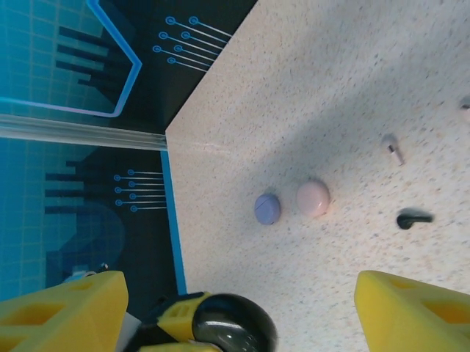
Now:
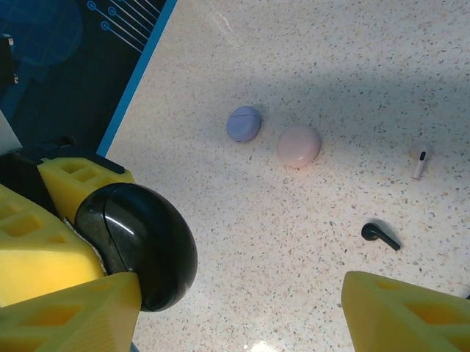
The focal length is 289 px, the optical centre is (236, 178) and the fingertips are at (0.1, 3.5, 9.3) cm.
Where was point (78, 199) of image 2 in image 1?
[189, 326]
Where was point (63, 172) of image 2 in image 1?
[172, 318]
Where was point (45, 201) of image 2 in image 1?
[172, 340]
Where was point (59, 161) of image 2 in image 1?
[166, 313]
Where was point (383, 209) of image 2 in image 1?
[400, 199]
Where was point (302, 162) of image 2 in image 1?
[324, 206]
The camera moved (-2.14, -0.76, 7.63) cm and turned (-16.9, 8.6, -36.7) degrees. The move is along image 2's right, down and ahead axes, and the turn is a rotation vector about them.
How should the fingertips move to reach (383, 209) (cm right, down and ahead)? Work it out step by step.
In image 1: (400, 199)
Lens distortion: small
With the camera's turn undone = (400, 199) rotated by (16.9, -8.6, 36.7) degrees = (331, 194)
Shift in x = 331 - 383 = -52 px
Pixels from centre = 331 - 236 = 95 px
Depth = (focal length * move right - pixels from centre * move ahead) / shift = (289 * (-2.14) - 95 * 7.63) / (-52) = (-618.46 - 724.85) / (-52) = -1343.31 / (-52) = 25.8 cm
Right of the camera ~ 13.3 cm
Down from the camera ~ 2.7 cm
Offset = (right, down, depth) - fingertips = (13.3, 2.7, 25.8) - (0.1, 3.5, 9.3) = (13.2, -0.8, 16.5) cm
Between the fingers? no
